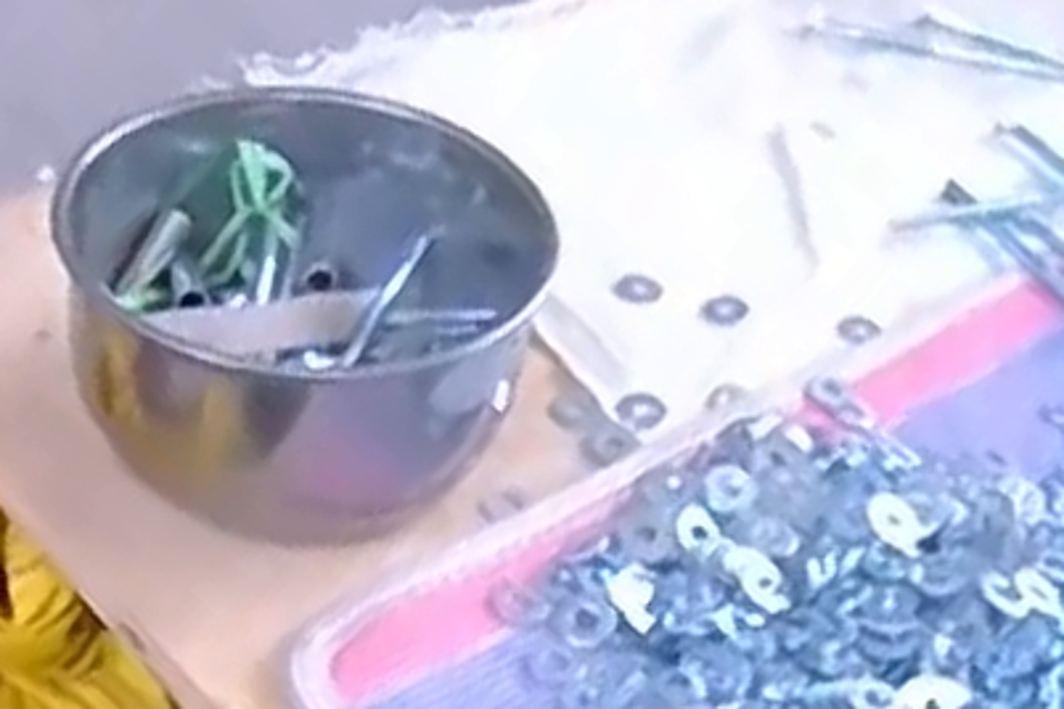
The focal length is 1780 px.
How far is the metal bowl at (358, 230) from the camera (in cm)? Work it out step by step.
Edge pixels: (50, 237), (558, 237)
Real span ≈ 17.6 cm
Apparent span = 558 − 50 = 508 px
Distance from the camera = focal length × real span / apparent span = 1780 × 17.6 / 508 = 61.7 cm
